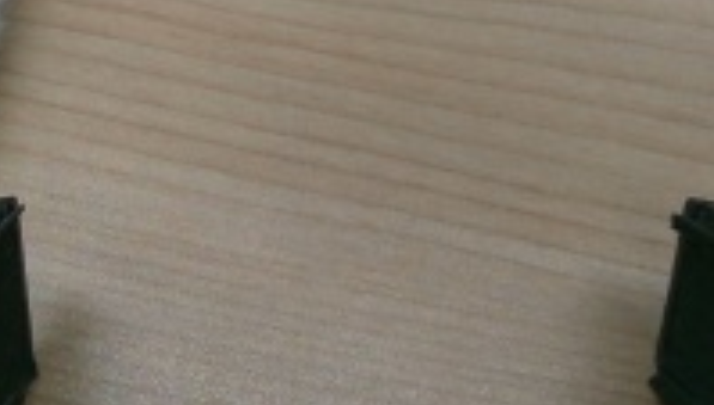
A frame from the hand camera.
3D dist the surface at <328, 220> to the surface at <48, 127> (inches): 2
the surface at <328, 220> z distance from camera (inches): 4
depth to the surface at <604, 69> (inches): 5
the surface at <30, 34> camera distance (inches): 5
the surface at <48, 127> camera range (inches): 5
